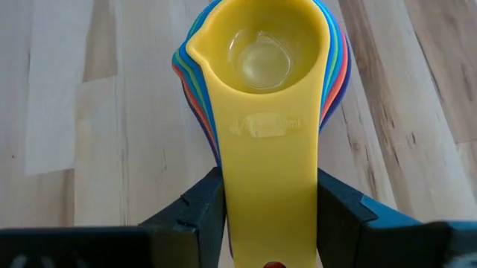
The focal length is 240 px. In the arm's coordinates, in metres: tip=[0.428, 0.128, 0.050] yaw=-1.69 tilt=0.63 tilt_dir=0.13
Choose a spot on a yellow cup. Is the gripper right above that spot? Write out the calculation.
Yellow cup: pixel (257, 48)
Going straight down, the gripper lands at: (265, 176)
Offset right in the image ≈ -0.002 m
Offset up in the image ≈ 0.057 m
Image right, in the arm's axes = (cos(yaw), sin(yaw)) = (cos(-1.69), sin(-1.69)) = (-0.119, -0.993)
Image up, in the arm's axes = (-sin(yaw), cos(yaw)) = (0.993, -0.119)
Move = offset right * image right + offset up * image up = -0.002 * (-0.119, -0.993) + 0.057 * (0.993, -0.119) = (0.057, -0.005) m
Goal = tip + move = (0.428, 0.128) + (0.057, -0.005) = (0.485, 0.123) m
Length of the move = sqrt(0.057^2 + (-0.005)^2) = 0.057 m
Lined up (within 0.02 m)? 0.057 >= 0.02, so no
